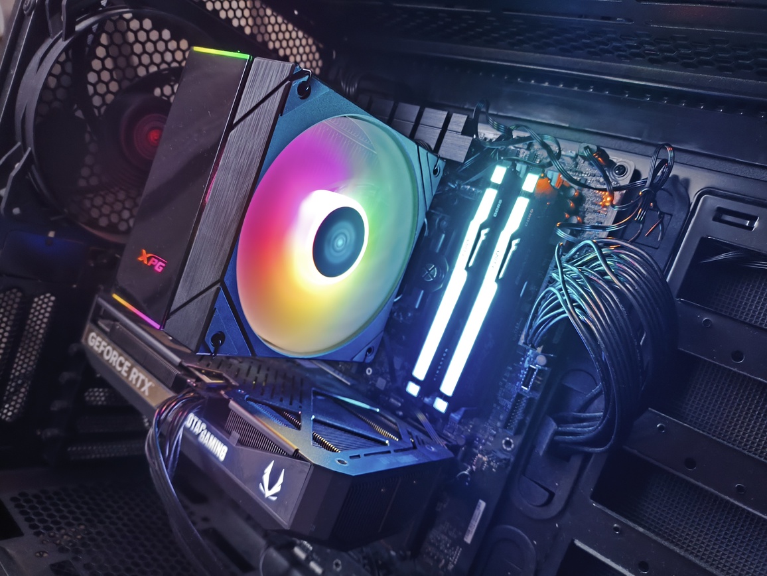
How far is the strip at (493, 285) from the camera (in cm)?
27.8
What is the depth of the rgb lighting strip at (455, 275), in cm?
28.9
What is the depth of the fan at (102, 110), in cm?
30.7
